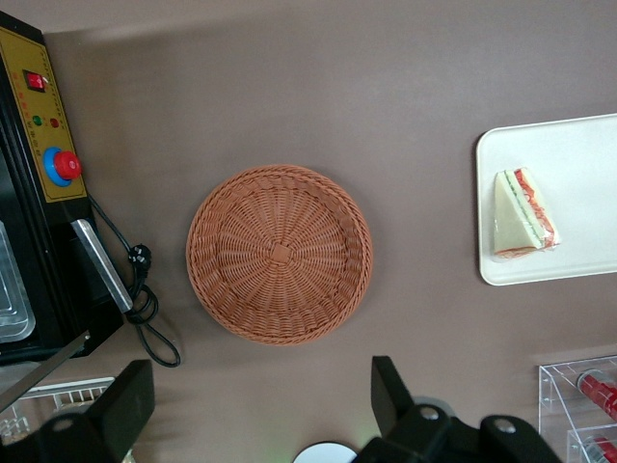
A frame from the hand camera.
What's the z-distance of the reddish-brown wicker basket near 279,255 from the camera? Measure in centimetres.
roughly 62.9 cm
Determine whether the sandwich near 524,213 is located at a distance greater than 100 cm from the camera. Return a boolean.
false
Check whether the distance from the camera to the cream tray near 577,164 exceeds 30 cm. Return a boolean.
true
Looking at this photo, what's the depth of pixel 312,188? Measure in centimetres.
roughly 58.7 cm
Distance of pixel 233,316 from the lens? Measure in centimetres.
roughly 62.5 cm
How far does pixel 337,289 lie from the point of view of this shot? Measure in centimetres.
roughly 63.0 cm
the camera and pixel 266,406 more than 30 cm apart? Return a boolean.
true
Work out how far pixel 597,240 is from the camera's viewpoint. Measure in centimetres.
roughly 63.6 cm
